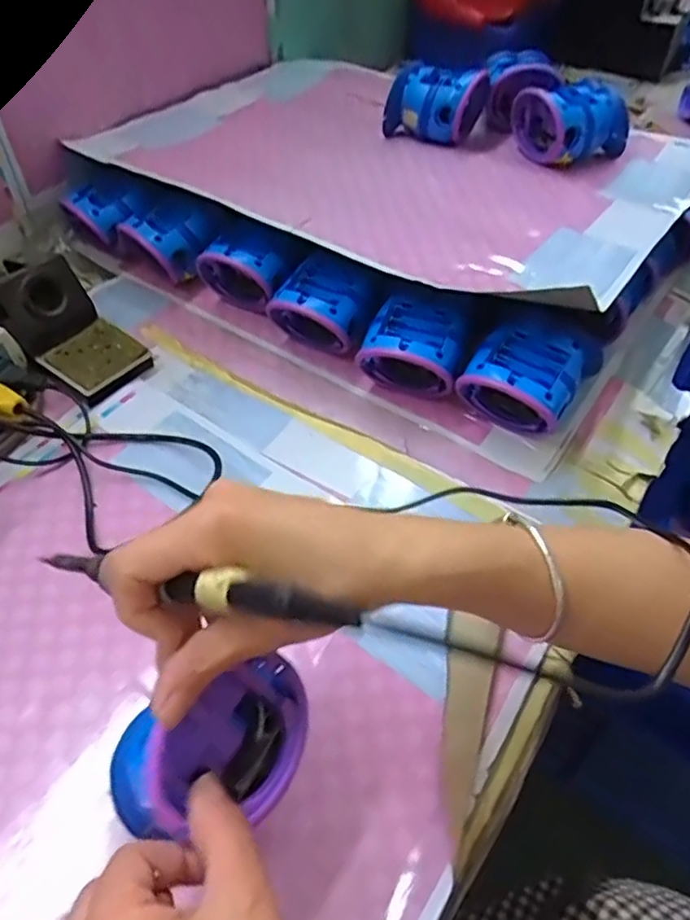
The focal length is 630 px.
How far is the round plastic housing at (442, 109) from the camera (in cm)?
65.2
